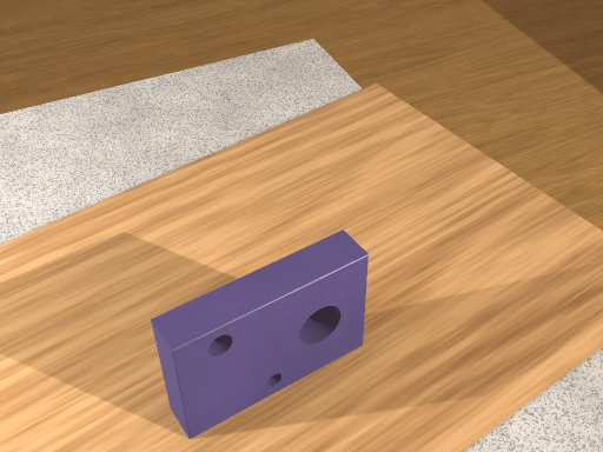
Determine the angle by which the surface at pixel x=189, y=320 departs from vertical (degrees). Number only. 90
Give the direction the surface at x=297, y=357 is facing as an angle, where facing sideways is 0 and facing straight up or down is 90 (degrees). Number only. 0
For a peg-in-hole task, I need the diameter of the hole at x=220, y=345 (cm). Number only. 1.4
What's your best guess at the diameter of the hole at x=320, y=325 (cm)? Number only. 2.7
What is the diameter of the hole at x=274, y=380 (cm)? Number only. 0.9
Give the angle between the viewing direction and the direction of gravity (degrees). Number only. 48
